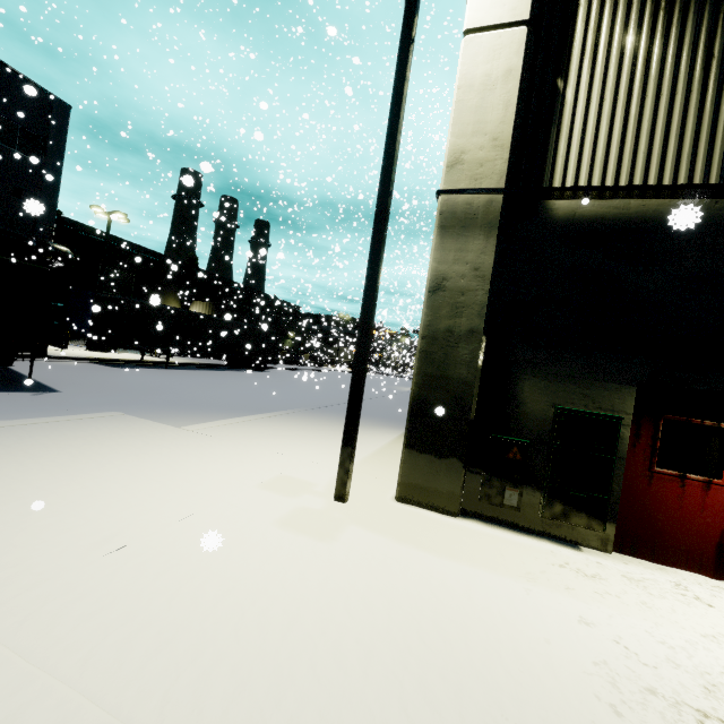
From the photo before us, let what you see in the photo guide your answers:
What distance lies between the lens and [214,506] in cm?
461

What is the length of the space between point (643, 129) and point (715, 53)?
1.17 metres

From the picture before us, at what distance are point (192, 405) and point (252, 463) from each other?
7.17 meters

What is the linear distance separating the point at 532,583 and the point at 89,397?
12904 mm

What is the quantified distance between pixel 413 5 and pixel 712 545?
844 centimetres

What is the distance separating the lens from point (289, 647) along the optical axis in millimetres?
2600

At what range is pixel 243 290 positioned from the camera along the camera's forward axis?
177ft

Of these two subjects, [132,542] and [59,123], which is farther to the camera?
[59,123]

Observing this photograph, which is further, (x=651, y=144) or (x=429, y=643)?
(x=651, y=144)

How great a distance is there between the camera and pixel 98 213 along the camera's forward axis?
25375mm

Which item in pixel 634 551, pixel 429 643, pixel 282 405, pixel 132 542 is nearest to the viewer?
pixel 429 643

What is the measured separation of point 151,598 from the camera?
9.43 ft

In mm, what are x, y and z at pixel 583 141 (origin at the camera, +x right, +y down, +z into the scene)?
(3184, -3167, 5211)

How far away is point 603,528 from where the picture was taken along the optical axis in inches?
188

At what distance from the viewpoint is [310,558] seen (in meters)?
3.75

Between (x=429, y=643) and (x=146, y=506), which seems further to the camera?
(x=146, y=506)

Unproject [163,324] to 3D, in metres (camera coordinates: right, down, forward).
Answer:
(-12.43, -2.37, 22.66)

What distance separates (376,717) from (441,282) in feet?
16.1

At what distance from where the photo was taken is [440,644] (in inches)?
112

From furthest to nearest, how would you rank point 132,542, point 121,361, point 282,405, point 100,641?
point 121,361
point 282,405
point 132,542
point 100,641

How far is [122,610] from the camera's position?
2.72 metres

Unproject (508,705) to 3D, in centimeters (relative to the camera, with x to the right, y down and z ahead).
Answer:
(97, 227, 239)

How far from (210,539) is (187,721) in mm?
1091
